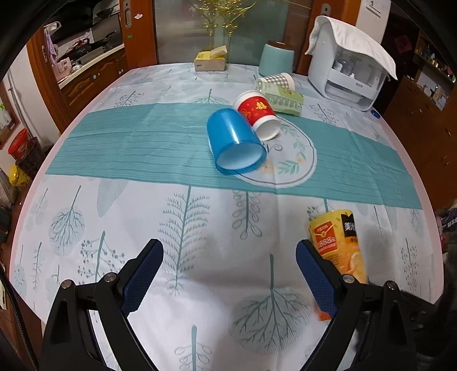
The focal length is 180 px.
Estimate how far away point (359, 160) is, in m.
0.310
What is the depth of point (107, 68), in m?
1.028
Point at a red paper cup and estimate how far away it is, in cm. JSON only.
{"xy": [251, 103], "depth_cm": 27.0}
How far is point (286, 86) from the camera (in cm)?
35.9
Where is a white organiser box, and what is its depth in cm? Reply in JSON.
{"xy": [356, 89], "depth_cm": 38.2}
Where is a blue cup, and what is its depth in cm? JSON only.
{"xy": [238, 151], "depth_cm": 22.7}
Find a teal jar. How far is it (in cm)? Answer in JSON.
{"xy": [276, 59], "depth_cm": 41.2}
